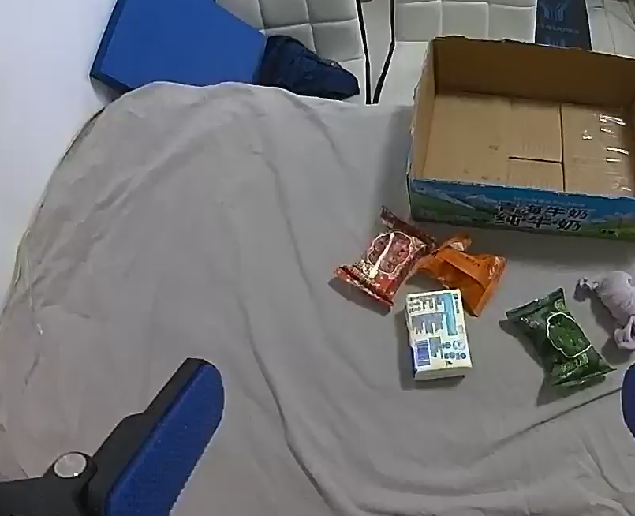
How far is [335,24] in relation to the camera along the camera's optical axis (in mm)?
1117

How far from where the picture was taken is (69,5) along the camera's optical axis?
2.255 ft

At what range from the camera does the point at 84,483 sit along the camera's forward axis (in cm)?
7.6

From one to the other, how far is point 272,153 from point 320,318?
0.858 feet

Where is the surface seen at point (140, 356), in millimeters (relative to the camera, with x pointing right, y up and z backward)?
(-225, -123, -570)

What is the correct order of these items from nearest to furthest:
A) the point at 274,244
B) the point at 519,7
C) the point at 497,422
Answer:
the point at 497,422
the point at 274,244
the point at 519,7

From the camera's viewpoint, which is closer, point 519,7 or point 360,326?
point 360,326

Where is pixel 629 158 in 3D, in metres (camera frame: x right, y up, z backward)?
(0.432, 0.135, -0.565)

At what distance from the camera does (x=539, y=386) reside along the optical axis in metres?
0.467

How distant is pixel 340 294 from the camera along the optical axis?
567 millimetres

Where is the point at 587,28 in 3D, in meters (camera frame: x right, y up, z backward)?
(0.960, 0.841, -1.427)

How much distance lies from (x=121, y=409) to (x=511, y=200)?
519 millimetres

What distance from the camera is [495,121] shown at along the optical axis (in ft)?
2.079

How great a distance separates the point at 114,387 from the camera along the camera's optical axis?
1.814ft

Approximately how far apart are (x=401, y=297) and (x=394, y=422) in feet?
0.472

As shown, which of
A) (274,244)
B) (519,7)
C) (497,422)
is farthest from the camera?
(519,7)

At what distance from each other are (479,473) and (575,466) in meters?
0.101

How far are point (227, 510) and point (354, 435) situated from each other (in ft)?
0.540

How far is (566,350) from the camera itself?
0.449 meters

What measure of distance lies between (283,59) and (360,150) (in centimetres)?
56.5

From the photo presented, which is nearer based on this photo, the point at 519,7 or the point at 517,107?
the point at 517,107

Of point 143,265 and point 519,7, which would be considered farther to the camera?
point 519,7

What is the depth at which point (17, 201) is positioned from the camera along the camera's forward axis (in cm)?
68.1
